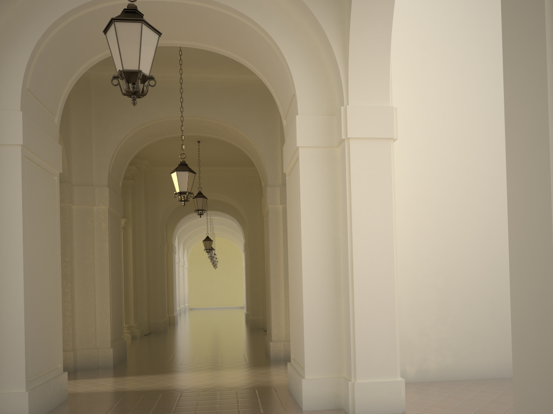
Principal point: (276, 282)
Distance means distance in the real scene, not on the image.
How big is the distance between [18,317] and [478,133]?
774cm

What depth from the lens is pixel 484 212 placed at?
8198 mm

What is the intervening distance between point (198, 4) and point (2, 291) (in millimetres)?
4653

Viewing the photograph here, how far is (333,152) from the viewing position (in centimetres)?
649

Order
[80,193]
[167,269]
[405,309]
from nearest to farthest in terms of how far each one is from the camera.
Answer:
[405,309] < [80,193] < [167,269]

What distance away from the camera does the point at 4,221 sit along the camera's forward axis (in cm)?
602

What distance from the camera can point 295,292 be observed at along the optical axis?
713 centimetres

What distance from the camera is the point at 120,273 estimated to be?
11.7 m

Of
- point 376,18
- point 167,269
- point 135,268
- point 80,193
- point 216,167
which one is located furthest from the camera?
point 167,269

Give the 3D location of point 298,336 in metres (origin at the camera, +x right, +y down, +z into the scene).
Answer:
(0.32, 0.80, 6.92)

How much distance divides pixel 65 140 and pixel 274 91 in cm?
495

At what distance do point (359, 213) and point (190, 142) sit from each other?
1106 cm

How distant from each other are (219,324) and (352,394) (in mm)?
16576

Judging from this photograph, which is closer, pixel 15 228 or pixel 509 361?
pixel 15 228

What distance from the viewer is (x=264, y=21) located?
6418mm

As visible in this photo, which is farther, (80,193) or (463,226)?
(80,193)

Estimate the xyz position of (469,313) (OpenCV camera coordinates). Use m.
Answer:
(3.32, 0.54, 8.14)

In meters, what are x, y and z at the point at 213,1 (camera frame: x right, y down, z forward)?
(-0.86, -3.79, 6.38)

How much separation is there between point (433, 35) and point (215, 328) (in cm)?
1450

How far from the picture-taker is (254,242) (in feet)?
63.6

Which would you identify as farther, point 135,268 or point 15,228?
point 135,268

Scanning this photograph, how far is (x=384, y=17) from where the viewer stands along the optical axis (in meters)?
5.98

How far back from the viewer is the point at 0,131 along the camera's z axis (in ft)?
19.7
